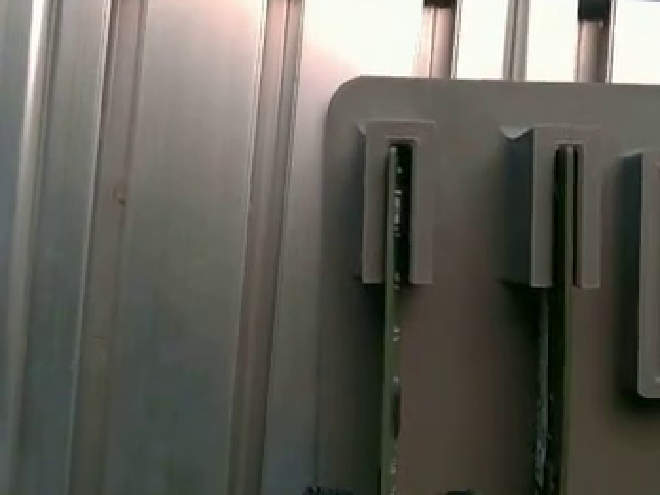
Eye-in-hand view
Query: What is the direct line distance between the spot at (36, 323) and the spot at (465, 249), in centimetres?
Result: 11.0 centimeters.
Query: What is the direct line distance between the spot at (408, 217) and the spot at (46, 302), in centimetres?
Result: 9.6 centimeters.
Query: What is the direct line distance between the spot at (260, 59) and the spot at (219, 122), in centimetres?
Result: 1.9 centimeters.
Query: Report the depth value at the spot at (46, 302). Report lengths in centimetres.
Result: 19.3 centimeters.
